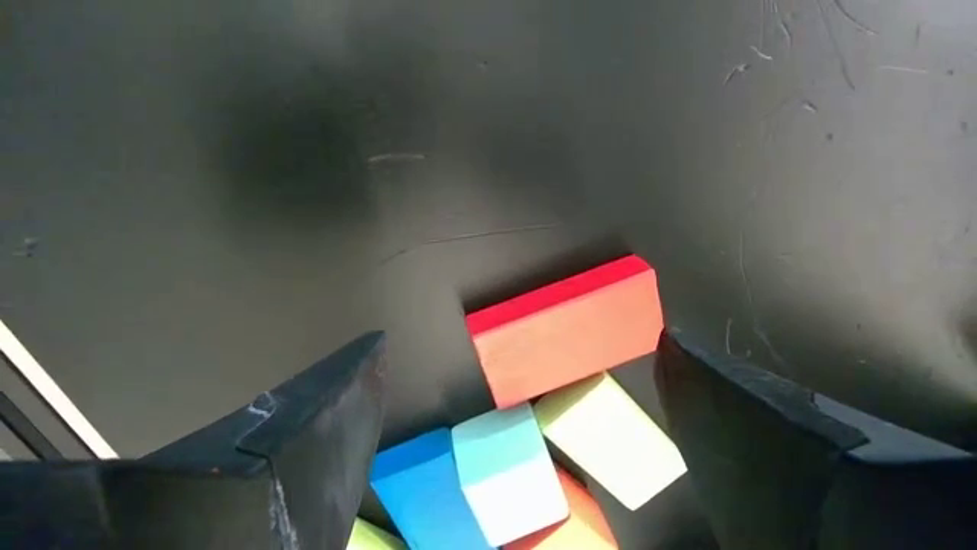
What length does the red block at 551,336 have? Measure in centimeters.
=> Maybe 5.8 centimeters.
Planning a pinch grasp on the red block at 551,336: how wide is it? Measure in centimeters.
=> About 3.2 centimeters across.
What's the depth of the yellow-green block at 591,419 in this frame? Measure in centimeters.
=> 17.2 centimeters, roughly.
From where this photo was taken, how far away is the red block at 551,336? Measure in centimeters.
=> It's about 15.5 centimeters away.
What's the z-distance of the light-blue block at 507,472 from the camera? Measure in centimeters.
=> It's about 15.7 centimeters away.
